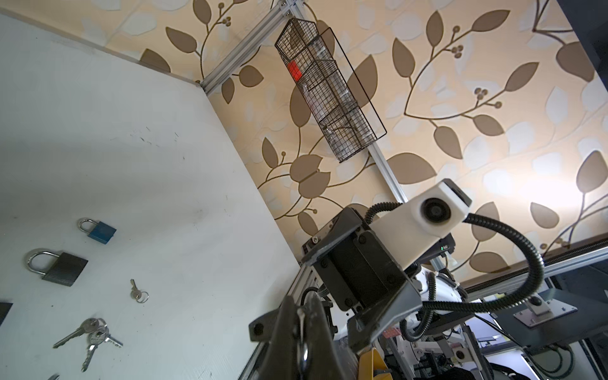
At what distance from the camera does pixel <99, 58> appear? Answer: Roughly 462 millimetres.
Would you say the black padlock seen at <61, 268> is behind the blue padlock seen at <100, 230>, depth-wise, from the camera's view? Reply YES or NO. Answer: NO.
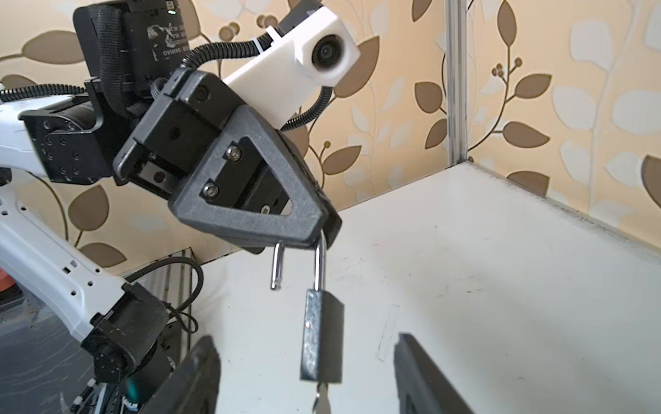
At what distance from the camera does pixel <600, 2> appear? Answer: Roughly 495 millimetres.
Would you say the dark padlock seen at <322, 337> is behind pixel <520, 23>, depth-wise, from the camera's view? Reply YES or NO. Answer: NO.
